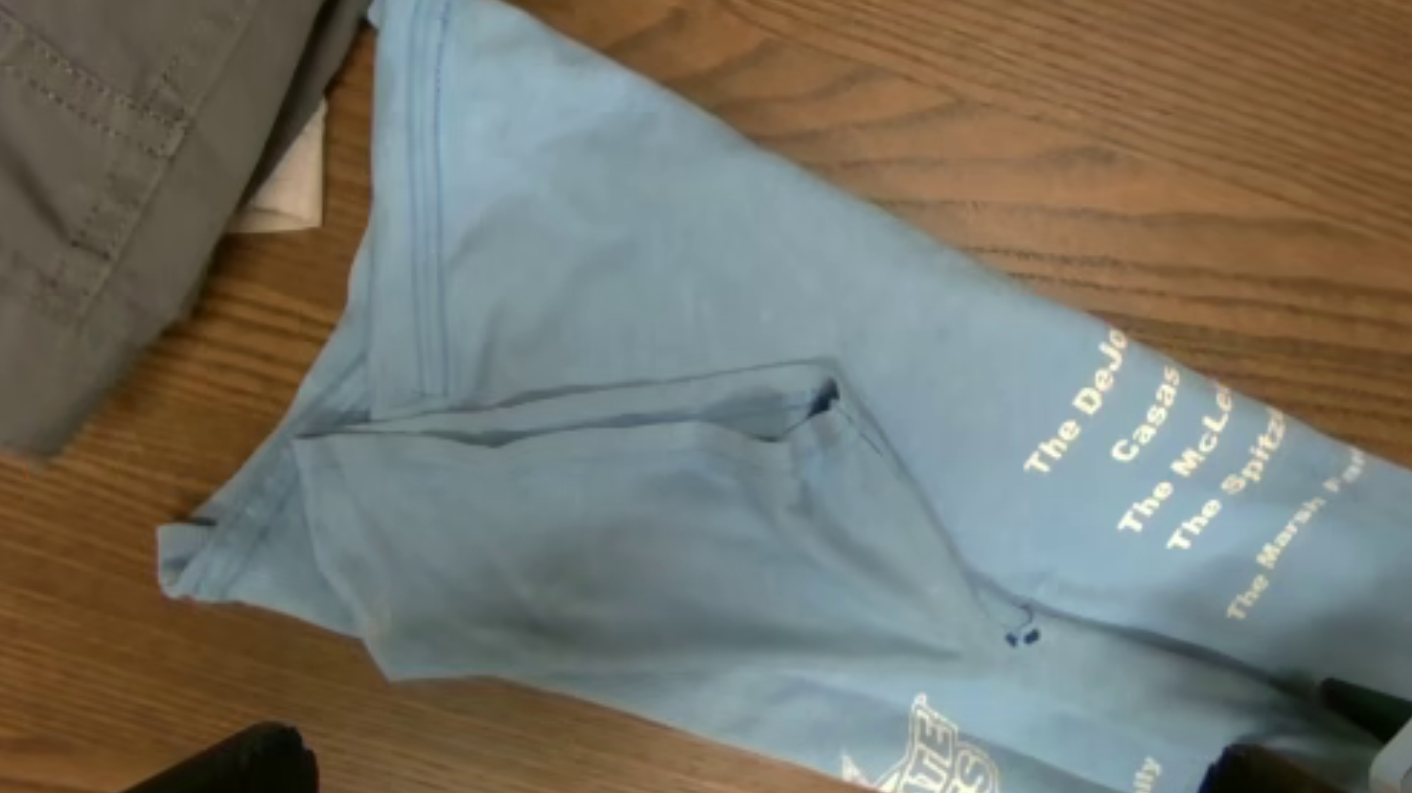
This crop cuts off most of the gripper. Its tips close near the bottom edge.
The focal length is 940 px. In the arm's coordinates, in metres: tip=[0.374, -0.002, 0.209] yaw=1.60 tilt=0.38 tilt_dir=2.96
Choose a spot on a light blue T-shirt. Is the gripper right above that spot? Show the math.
Light blue T-shirt: pixel (706, 469)
Spot straight below the gripper: (706, 499)
Error right in the picture ≈ -0.001 m
Error up in the picture ≈ 0.010 m
Picture right, in the arm's axes = (cos(yaw), sin(yaw)) = (cos(1.60), sin(1.60)) = (-0.029, 1.000)
Picture up, in the arm's axes = (-sin(yaw), cos(yaw)) = (-1.000, -0.029)
Move = error right × picture right + error up × picture up = -0.001 × (-0.029, 1.000) + 0.010 × (-1.000, -0.029) = (-0.010, -0.001) m
Target = tip + move = (0.374, -0.002) + (-0.010, -0.001) = (0.364, -0.003) m
Distance to move = √((-0.010)² + (-0.001)²) = 0.010 m
Lined up (within 0.02 m)? 0.010 < 0.02, so yes
